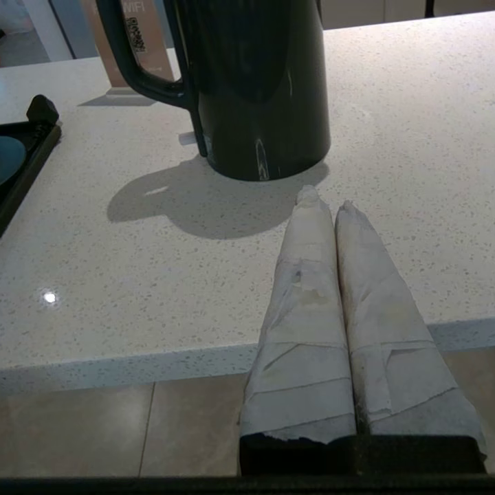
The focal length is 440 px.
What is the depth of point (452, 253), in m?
0.358
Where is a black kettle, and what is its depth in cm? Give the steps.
Location: (258, 82)
Edges: (134, 90), (326, 90)
Span in the image = 326 - 134 = 192 px
Actual span ≈ 18.1 cm
Distance = focal length · actual span / span in the image = 440 · 18.1 / 192 = 41.5 cm
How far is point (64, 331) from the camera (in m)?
0.336
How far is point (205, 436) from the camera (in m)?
1.107
